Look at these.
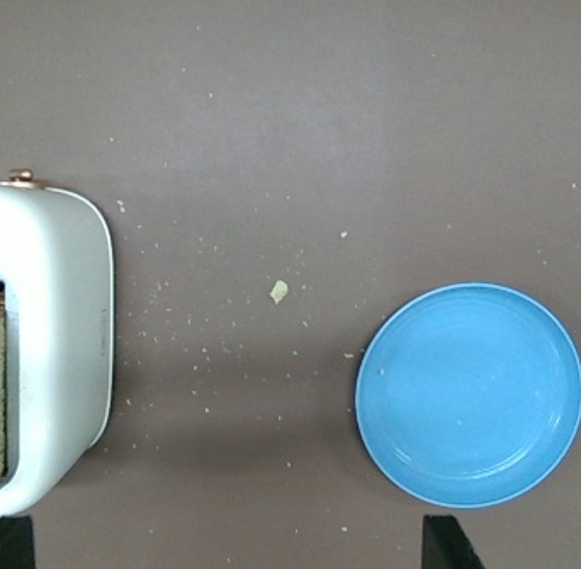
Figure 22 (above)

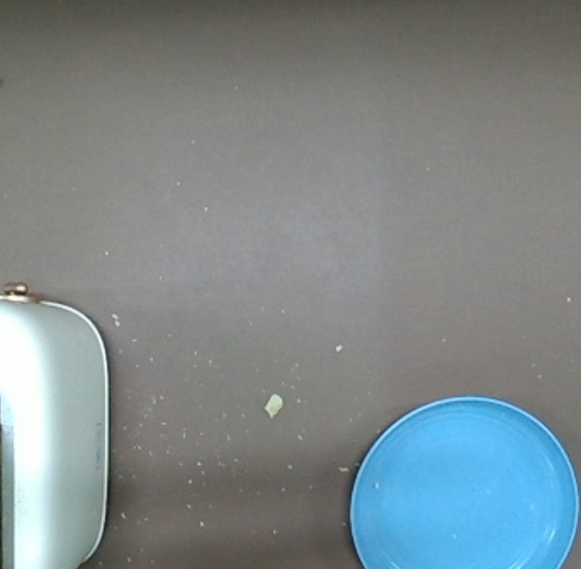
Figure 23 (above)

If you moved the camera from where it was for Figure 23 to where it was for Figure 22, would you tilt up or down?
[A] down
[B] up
A
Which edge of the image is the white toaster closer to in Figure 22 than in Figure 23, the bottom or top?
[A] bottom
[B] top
B
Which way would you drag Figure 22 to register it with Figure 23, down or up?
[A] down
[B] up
A
